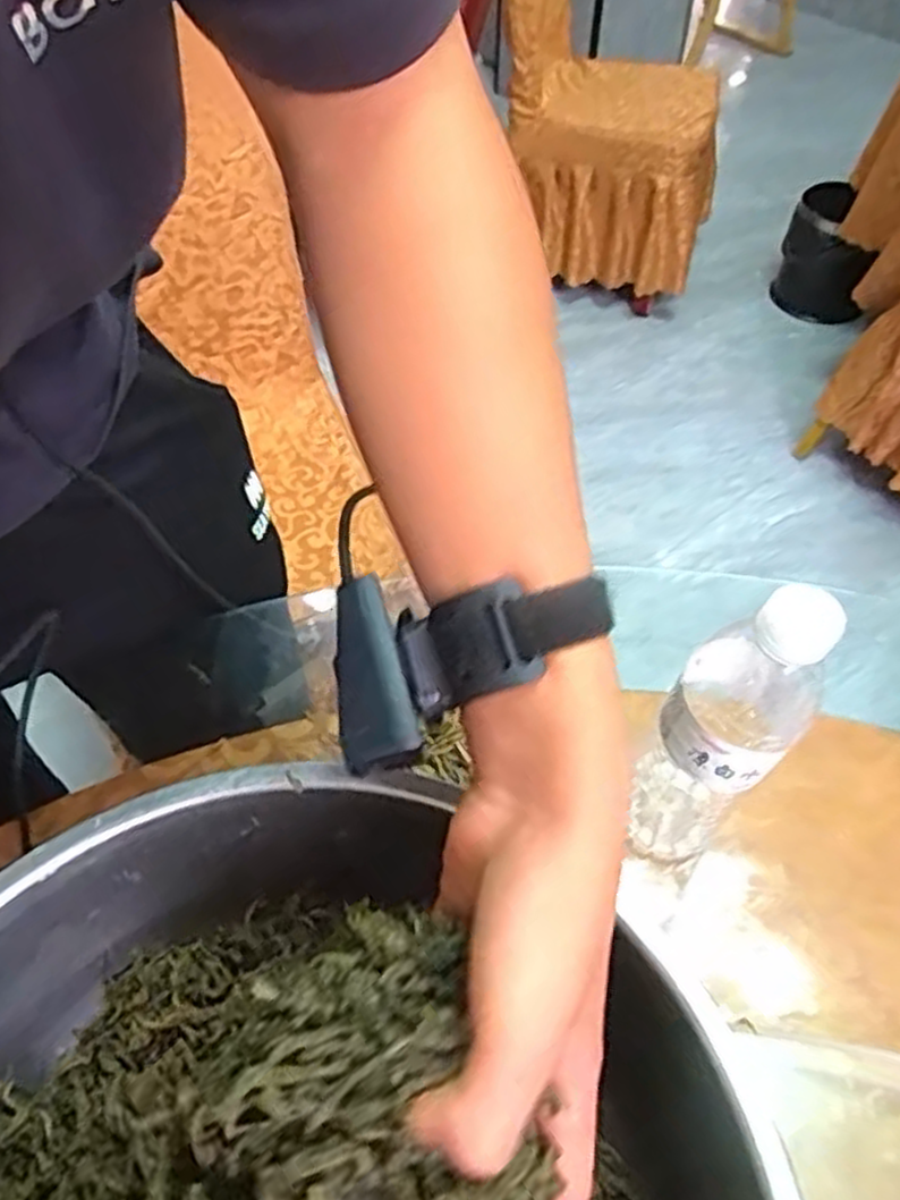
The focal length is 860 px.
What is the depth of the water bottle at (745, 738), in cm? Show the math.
Edge pixels: (813, 585), (651, 863)
Physical size ≈ 16.4 cm
Size in pixels = √((813 − 651)² + (863 − 585)²) = 322 px
Depth = focal length × physical size ÷ size in pixels = 860 × 16.4 ÷ 322 = 43.8 cm
